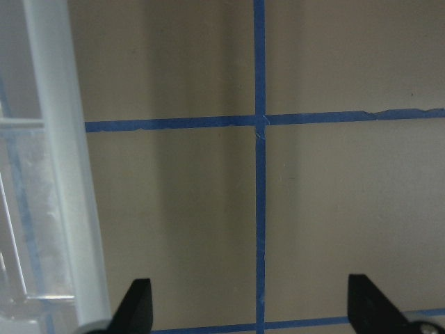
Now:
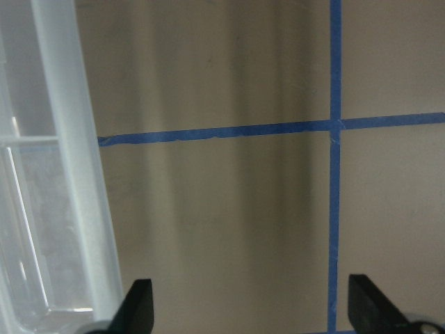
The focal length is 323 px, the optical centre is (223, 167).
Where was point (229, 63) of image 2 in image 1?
[153, 55]
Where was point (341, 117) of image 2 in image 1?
[266, 113]
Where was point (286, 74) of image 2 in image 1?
[211, 68]
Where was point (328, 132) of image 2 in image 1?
[253, 127]
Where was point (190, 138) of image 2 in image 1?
[116, 129]
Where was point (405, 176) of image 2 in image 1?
[327, 172]
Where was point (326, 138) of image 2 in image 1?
[251, 132]
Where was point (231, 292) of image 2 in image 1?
[160, 284]
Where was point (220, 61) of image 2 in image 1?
[144, 52]
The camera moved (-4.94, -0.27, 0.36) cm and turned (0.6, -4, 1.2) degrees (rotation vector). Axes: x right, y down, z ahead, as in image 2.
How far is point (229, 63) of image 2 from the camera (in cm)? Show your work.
Same point in image 1: (153, 55)
Lens distortion: small
With the camera's turn undone = (153, 55) rotated by (-0.6, 4, -1.2) degrees = (174, 61)
Parallax in x = 174 − 229 = -55 px
Pixels from centre = 174 − 223 = -49 px
Depth = (focal length × move right − pixels from centre × move ahead) / parallax = (323 × (-4.94) − (-49) × 0.36) / (-55) = (-1595.62 − (-17.64)) / (-55) = -1577.98 / (-55) = 28.7 cm
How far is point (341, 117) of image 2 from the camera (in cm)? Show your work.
Same point in image 1: (266, 113)
Lens distortion: small
With the camera's turn undone = (266, 113) rotated by (-0.6, 4, -1.2) degrees = (288, 115)
Parallax in x = 288 − 341 = -53 px
Pixels from centre = 288 − 223 = 65 px
Depth = (focal length × move right − pixels from centre × move ahead) / parallax = (323 × (-4.94) − 65 × 0.36) / (-53) = (-1595.62 − 23.4) / (-53) = -1619.02 / (-53) = 30.5 cm
